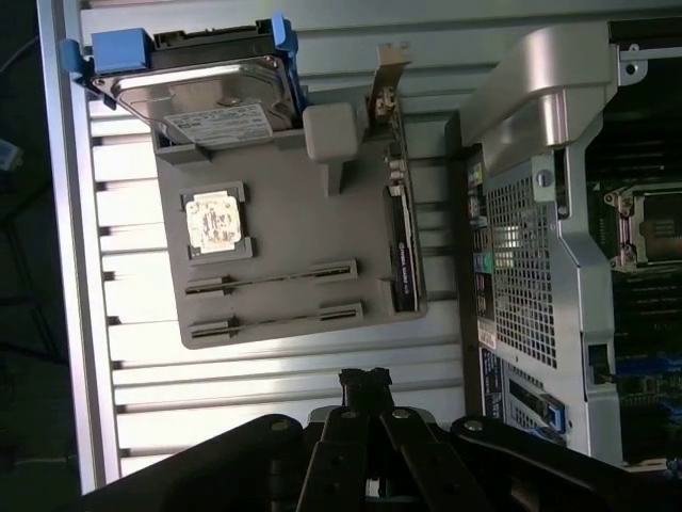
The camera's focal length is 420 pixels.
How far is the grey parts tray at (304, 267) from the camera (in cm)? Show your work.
Real size ≈ 16.4 cm
Edge pixels: (278, 138), (304, 333)
Size in pixels = sqrt((304 - 278)^2 + (333 - 138)^2) = 197 px
Distance = focal length * real size / size in pixels = 420 * 16.4 / 197 = 35.0 cm
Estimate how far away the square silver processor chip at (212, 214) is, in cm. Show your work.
Real size ≈ 4.8 cm
Edge pixels: (209, 193), (217, 250)
Size in pixels = sqrt((217 - 209)^2 + (250 - 193)^2) = 58 px
Distance = focal length * real size / size in pixels = 420 * 4.8 / 58 = 34.8 cm
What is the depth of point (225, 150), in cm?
35.8
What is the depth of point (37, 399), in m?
1.161
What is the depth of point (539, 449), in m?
0.092
